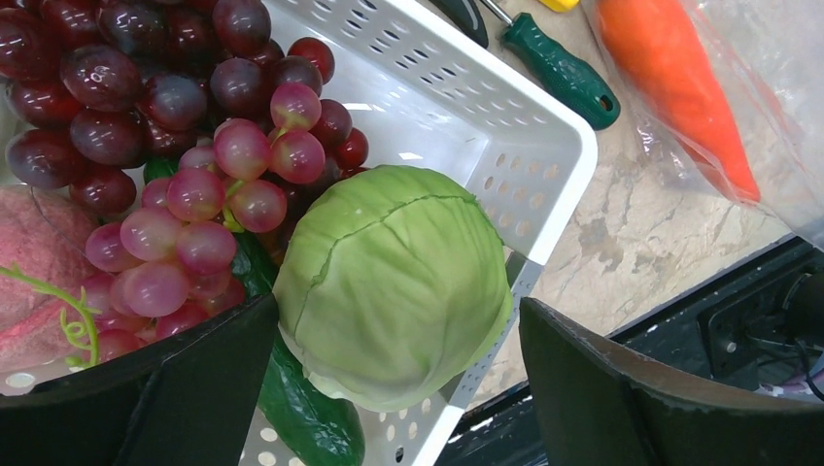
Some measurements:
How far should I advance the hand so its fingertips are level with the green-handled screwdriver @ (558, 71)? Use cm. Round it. 15 cm
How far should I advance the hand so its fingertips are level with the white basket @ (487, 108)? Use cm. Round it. 10 cm
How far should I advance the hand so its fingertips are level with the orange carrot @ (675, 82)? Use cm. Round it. 17 cm
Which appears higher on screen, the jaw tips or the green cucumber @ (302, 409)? the jaw tips
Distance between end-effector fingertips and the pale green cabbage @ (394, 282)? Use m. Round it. 0.02 m
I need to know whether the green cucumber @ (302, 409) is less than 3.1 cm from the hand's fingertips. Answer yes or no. no
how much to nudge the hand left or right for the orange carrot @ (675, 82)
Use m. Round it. 0.17 m right
